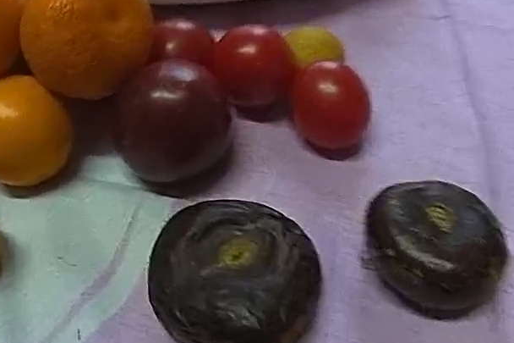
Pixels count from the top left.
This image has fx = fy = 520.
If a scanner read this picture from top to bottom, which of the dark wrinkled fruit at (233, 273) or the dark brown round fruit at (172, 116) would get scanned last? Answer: the dark wrinkled fruit
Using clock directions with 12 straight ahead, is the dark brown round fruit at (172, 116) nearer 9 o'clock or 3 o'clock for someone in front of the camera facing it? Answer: 3 o'clock
